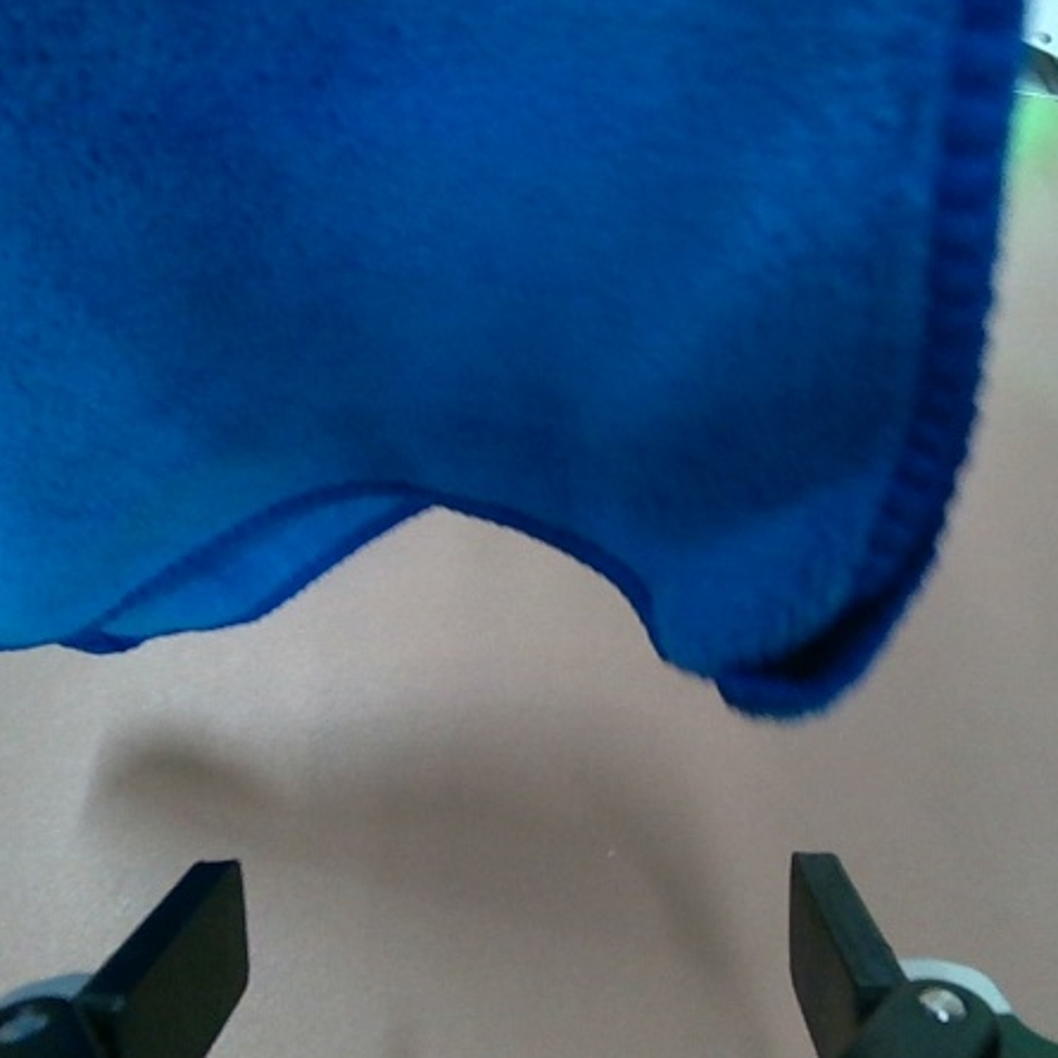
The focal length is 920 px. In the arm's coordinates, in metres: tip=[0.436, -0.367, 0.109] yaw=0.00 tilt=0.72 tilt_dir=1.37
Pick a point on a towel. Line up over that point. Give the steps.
Towel: pixel (590, 250)
Spot straight below the gripper: (478, 984)
Error right in the image ≈ -0.003 m
Error up in the image ≈ 0.052 m
Image right, in the arm's axes = (cos(yaw), sin(yaw)) = (cos(0.00), sin(0.00)) = (1.000, 0.000)
Image up, in the arm's axes = (-sin(yaw), cos(yaw)) = (0.000, 1.000)
Move = error right × image right + error up × image up = -0.003 × (1.000, 0.000) + 0.052 × (0.000, 1.000) = (-0.003, 0.052) m
Goal = tip + move = (0.436, -0.367) + (-0.003, 0.052) = (0.433, -0.315) m
Distance to move = √((-0.003)² + 0.052²) = 0.052 m
Already lined up (within 0.02 m)? 0.052 ≥ 0.02, so no
